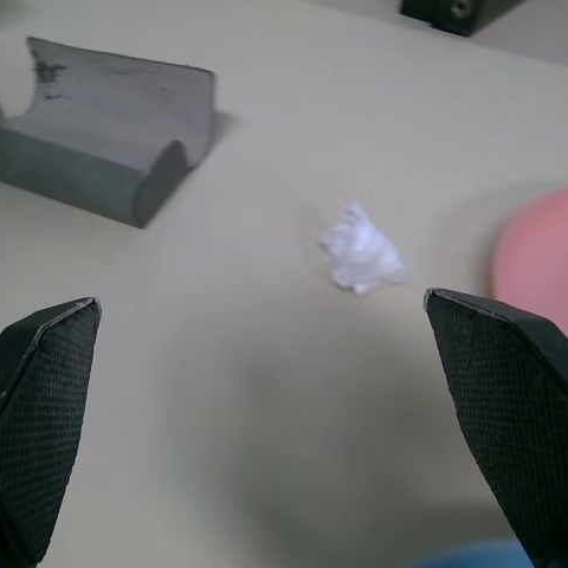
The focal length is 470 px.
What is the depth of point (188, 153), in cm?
30.6
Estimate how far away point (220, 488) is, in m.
0.170
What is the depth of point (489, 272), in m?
0.232
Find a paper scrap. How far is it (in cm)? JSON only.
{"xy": [362, 252], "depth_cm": 21.7}
